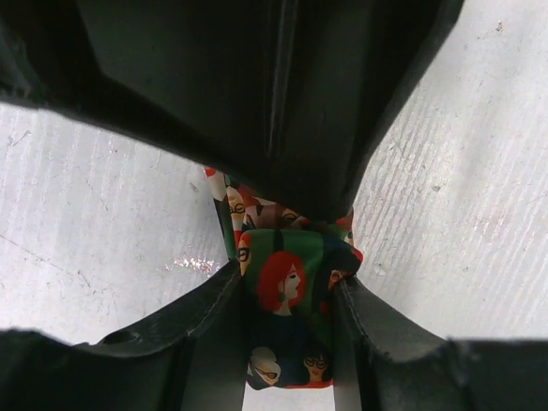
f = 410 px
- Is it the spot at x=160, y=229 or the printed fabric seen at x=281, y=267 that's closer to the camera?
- Pretty sure it's the printed fabric seen at x=281, y=267.
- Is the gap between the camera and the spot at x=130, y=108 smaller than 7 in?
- Yes
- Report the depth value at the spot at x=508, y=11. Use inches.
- Depth: 5.4 in.
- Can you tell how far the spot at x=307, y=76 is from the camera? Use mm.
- Roughly 79 mm from the viewpoint.
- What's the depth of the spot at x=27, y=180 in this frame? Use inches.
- I'd say 6.2 in.
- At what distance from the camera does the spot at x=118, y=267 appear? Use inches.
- The camera is 6.4 in from the spot at x=118, y=267.
